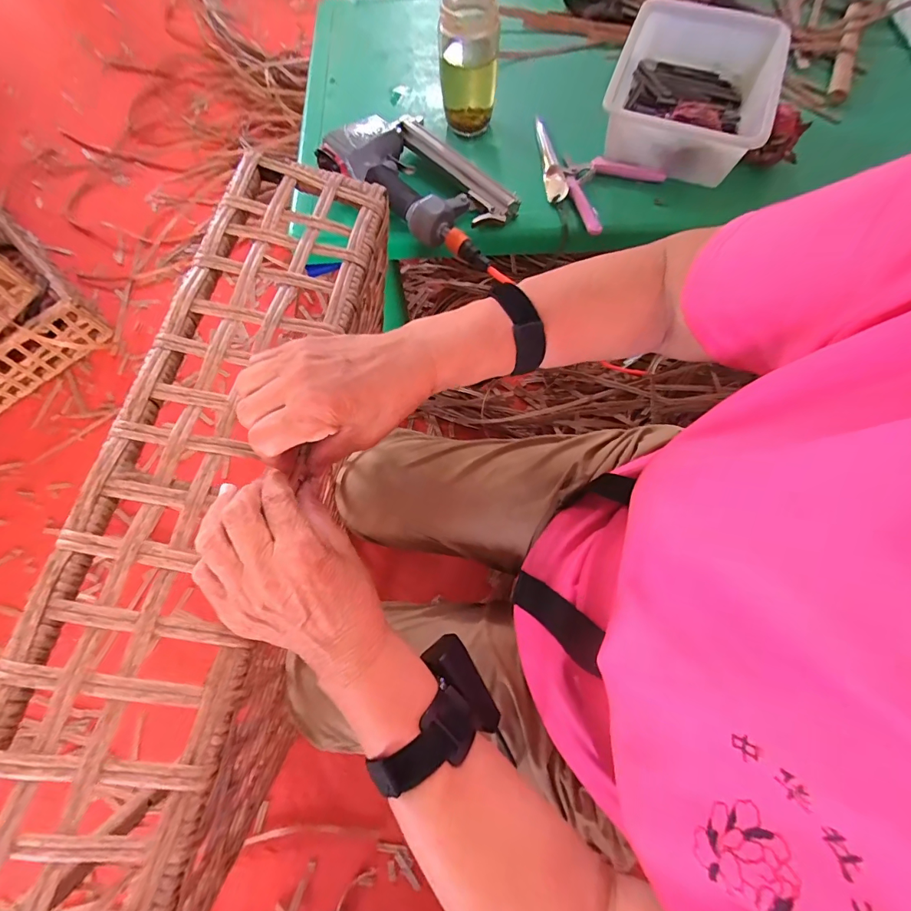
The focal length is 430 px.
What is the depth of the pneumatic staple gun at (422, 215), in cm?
57.6
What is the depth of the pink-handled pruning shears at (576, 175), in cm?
63.6
